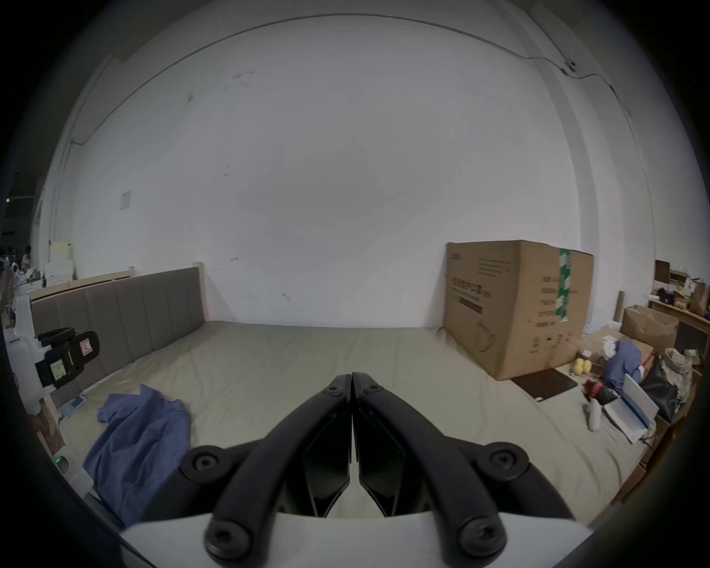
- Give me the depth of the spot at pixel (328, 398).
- 80 mm or so.
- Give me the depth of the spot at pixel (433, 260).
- 1131 mm or so.
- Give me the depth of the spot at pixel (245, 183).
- 1050 mm or so.
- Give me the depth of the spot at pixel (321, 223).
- 1097 mm or so.
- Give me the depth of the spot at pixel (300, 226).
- 1098 mm or so.
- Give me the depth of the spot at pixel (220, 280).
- 1140 mm or so.
